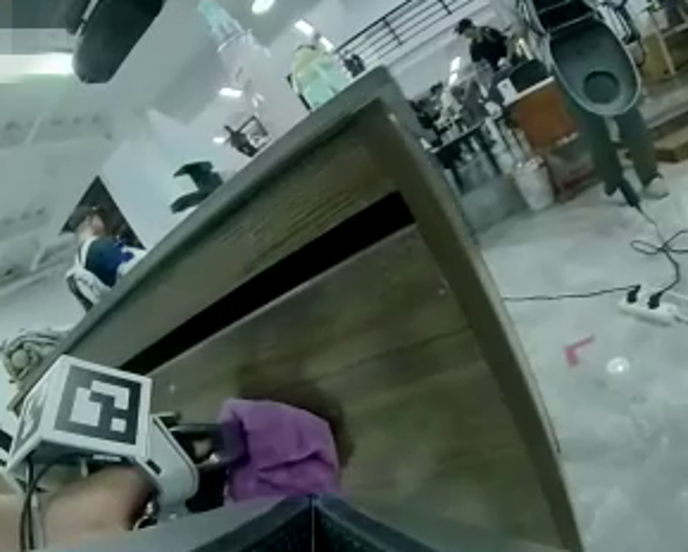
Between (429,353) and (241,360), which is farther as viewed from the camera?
(241,360)

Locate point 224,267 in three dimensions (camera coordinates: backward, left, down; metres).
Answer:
(-0.271, 0.092, -0.008)

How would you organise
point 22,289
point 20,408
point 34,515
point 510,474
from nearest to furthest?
point 34,515
point 510,474
point 20,408
point 22,289

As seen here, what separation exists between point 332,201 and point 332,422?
0.190 m

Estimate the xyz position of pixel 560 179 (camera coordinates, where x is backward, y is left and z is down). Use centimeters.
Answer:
(-234.8, -150.9, -69.7)

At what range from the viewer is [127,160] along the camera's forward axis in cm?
342.2

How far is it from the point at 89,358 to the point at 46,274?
5.898 metres

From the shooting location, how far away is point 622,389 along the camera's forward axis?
29.87 inches

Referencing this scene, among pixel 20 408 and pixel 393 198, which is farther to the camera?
pixel 20 408

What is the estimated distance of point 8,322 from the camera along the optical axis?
375.9 centimetres

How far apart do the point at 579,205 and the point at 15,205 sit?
526.8 centimetres

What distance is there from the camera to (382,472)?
0.307 meters

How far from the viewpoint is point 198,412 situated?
0.346 meters

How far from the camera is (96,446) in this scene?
6.59 inches

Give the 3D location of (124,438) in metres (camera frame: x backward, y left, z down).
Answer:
(-0.182, 0.133, 0.097)

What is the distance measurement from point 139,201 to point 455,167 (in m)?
3.226

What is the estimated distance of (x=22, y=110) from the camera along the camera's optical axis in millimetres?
2212

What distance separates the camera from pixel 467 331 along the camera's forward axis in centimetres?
24.1

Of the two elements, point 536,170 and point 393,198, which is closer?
point 393,198

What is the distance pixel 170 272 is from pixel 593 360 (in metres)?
1.085

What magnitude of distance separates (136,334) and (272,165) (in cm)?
22.5

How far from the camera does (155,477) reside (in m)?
0.182

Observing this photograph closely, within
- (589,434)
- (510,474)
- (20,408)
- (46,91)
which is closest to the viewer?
(510,474)
